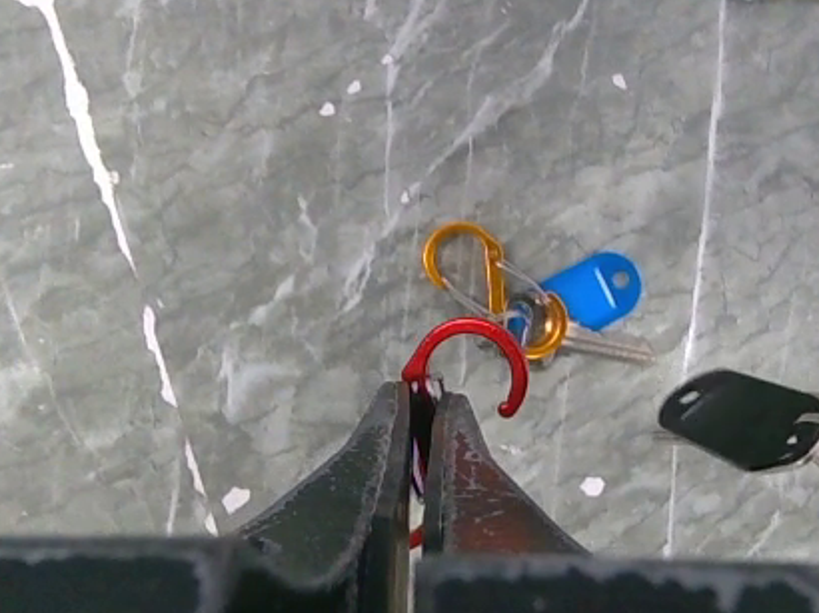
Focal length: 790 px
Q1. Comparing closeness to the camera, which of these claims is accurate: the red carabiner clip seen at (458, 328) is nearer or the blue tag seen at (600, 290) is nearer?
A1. The red carabiner clip is nearer.

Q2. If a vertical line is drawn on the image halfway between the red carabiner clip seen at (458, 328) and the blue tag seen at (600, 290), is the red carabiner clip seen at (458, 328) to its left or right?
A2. Left.

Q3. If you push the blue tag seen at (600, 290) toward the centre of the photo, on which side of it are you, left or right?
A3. Right.

